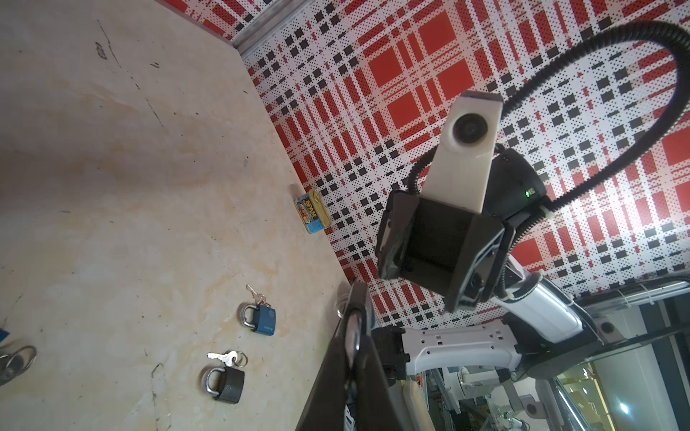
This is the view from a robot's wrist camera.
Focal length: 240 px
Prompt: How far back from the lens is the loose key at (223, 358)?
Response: The camera sees the loose key at (223, 358) at a depth of 30.2 cm.

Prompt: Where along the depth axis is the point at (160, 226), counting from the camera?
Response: In this image, the depth of the point at (160, 226) is roughly 29.7 cm.

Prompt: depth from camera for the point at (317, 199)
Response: Measured from the camera, the point at (317, 199) is 63.0 cm away.

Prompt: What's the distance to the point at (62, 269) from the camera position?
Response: The point at (62, 269) appears at a camera distance of 20.9 cm.

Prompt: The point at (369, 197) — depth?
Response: The picture puts the point at (369, 197) at a depth of 73.0 cm.

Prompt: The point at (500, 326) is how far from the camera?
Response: The distance from the camera to the point at (500, 326) is 44.5 cm.

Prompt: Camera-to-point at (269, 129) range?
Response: The range from the camera to the point at (269, 129) is 64.4 cm.

